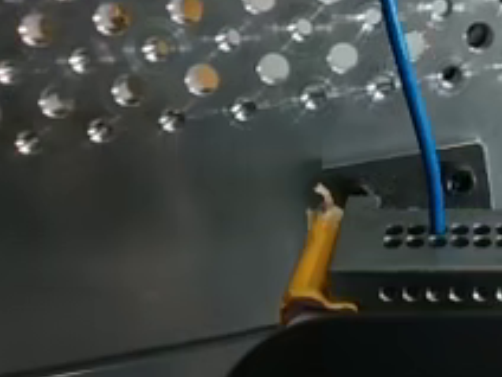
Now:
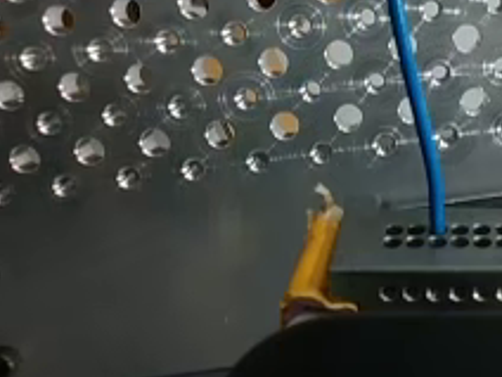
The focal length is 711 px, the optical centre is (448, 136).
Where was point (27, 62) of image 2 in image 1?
out of view
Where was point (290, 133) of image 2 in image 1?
[208, 87]
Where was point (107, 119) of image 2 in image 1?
[0, 77]
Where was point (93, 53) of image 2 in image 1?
out of view
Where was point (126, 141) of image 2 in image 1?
[23, 100]
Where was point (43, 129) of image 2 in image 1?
out of view
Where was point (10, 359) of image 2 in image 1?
out of view
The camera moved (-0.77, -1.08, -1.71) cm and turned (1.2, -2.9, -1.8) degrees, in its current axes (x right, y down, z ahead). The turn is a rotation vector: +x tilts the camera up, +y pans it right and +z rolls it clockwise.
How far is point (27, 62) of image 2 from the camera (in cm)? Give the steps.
Same point in image 1: out of view, so can't triangulate
Depth by eye: about 21.4 cm
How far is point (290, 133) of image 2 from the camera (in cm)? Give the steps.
Same point in image 1: (208, 87)
Lens distortion: small
Corrected for the turn = (208, 87) rotated by (-1.2, 2.9, 1.8) degrees = (249, 96)
Disparity in x = 249 - 290 = -41 px
Pixels from centre = 249 - 448 = -199 px
Depth = (focal length * move right - pixels from centre * move ahead) / disparity = (711 * (-0.77) - (-199) * (-1.71)) / (-41) = (-547.47 - 340.29) / (-41) = -887.76 / (-41) = 21.7 cm
